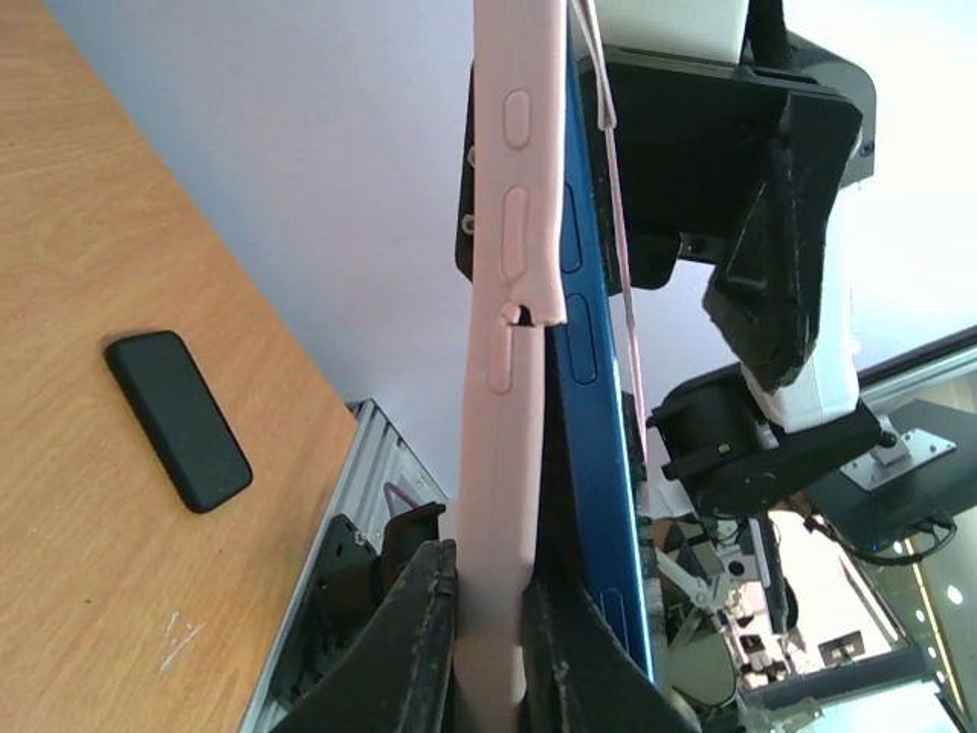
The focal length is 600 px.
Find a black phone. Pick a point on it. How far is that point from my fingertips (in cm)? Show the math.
Where the fingertips would meet: pixel (487, 573), depth ≈ 9.5 cm
Black phone: pixel (179, 420), depth ≈ 47.0 cm
Forward = object depth - fingertip depth = 47.0 - 9.5 = 37.5 cm
Right of the fingertips ≈ -24.1 cm
Down from the fingertips ≈ 1.3 cm
Total distance = sqrt(forward^2 + right^2 + down^2) = sqrt(37.5^2 + (-24.1)^2 + 1.3^2) = 44.6 cm
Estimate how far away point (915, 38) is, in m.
0.59
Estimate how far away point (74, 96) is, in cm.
53.5
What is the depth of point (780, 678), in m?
3.17
